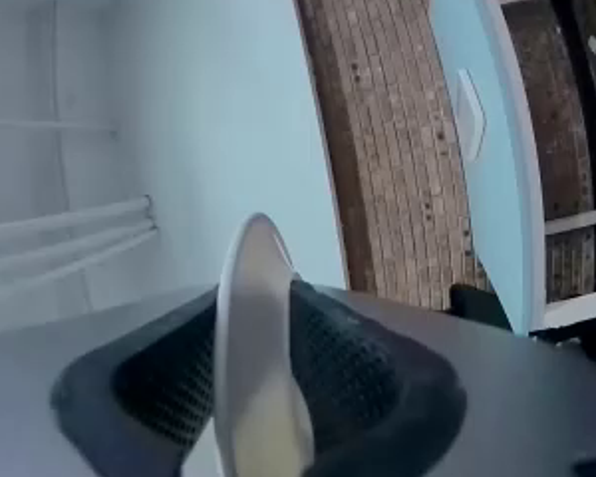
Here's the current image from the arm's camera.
From the camera, how far is the point at (316,102), in m? Round it. Return JSON.
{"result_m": 1.4}

What's the distance to the point at (20,52) from the camera position, in m? Round it. Return JSON.
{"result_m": 1.3}

Of the point at (112,281) and the point at (10,299), which one is farther from the camera? Return JSON.
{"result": "point at (112,281)"}

Please tell me the depth of the point at (287,165) as seen from the camera. Answer in m. Round it. Return JSON.
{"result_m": 1.6}

closest to cam between the point at (251,189) and the point at (406,54)? Return JSON.
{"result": "point at (406,54)"}

